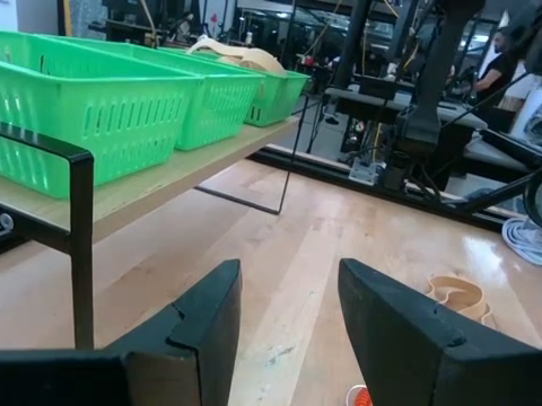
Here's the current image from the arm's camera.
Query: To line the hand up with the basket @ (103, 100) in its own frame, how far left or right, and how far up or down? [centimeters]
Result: left: 7.7 and up: 4.5
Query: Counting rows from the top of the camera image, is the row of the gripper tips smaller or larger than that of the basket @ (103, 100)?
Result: larger
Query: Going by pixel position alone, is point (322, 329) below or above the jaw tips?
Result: below
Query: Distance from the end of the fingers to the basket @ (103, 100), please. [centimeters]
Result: 11.1
